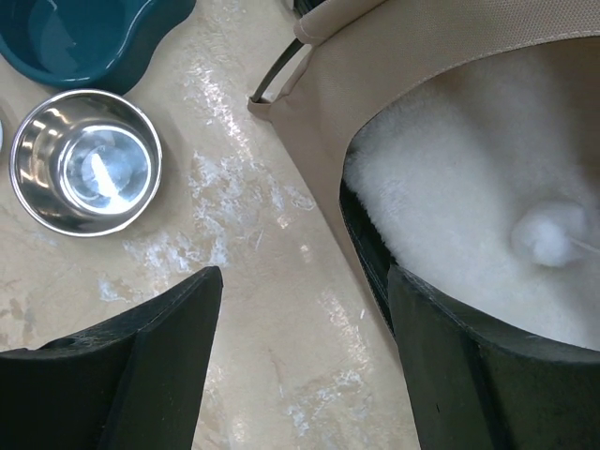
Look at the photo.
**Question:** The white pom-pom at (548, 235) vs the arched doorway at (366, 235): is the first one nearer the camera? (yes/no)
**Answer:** yes

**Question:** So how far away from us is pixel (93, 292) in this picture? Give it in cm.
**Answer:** About 31.9 cm.

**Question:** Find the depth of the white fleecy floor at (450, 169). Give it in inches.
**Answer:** 9.1 in.

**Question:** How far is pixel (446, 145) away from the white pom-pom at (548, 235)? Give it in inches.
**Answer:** They're about 3.1 in apart.

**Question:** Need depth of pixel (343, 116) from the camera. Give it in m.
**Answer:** I'd estimate 0.214 m.

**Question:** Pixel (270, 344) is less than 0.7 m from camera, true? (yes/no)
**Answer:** yes

